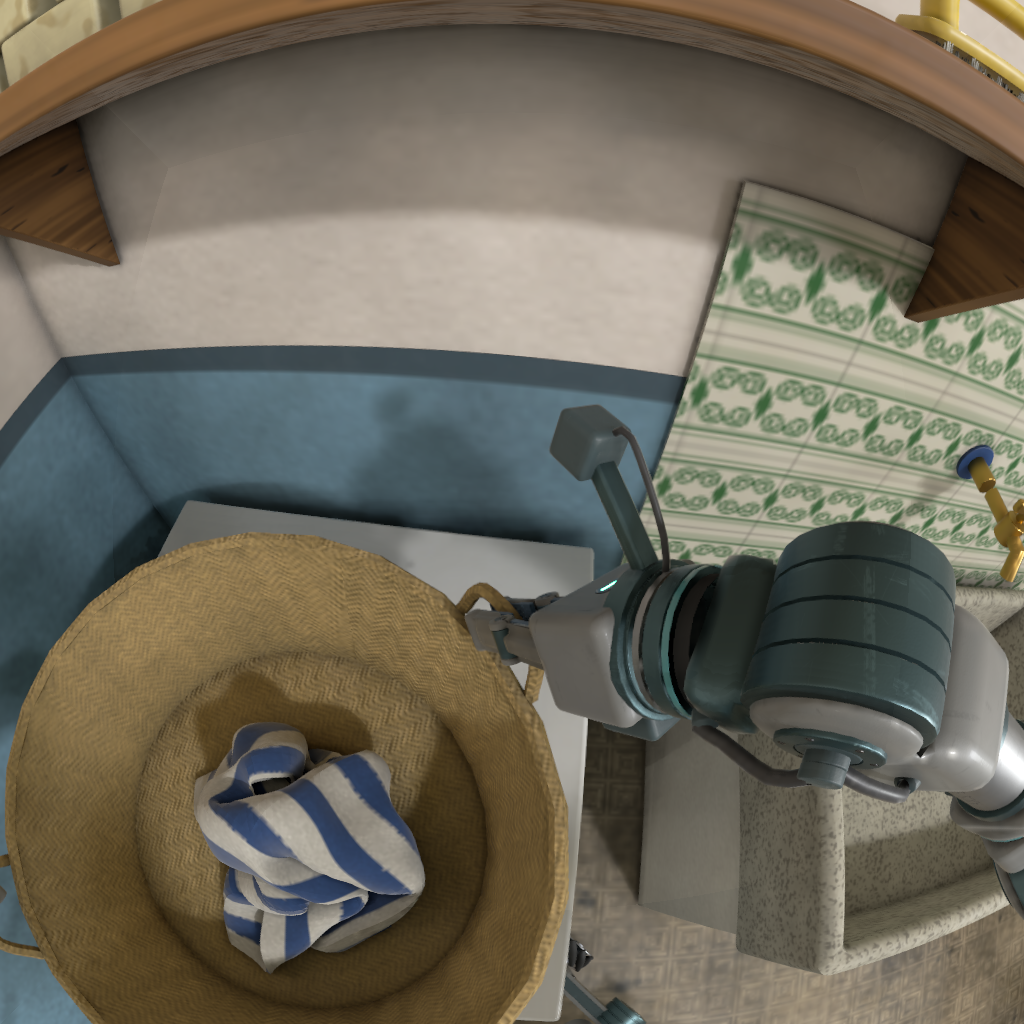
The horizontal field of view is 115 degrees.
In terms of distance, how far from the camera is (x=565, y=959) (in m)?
0.35

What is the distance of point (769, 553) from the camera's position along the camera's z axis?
2.133ft

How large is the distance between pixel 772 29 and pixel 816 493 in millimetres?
556

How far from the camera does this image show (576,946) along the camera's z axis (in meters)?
0.86

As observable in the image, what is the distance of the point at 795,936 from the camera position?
1.270ft

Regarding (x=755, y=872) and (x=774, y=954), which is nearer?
(x=774, y=954)

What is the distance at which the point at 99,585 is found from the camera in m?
0.62

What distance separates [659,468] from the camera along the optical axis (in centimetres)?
54.7

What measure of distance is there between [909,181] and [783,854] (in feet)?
2.43

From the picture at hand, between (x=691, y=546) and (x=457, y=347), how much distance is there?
40.6 cm

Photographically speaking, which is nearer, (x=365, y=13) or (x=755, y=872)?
(x=365, y=13)

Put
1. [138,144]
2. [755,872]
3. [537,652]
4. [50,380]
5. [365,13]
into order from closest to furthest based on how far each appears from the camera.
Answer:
1. [365,13]
2. [537,652]
3. [138,144]
4. [50,380]
5. [755,872]

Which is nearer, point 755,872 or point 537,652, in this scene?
point 537,652

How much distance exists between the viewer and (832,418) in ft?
1.49

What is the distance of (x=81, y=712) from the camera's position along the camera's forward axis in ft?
1.02

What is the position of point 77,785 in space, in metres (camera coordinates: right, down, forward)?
(-0.383, 0.241, 0.285)

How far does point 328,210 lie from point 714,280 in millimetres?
330

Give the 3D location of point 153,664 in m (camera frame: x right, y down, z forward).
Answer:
(-0.338, 0.144, 0.381)

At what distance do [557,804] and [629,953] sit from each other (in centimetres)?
115.4

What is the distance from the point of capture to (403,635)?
40.1 cm

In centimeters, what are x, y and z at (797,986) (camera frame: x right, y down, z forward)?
(77.4, 128.6, 78.6)

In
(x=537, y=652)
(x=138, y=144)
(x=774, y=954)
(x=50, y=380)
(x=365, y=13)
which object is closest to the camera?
(x=365, y=13)

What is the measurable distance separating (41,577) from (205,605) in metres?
0.40
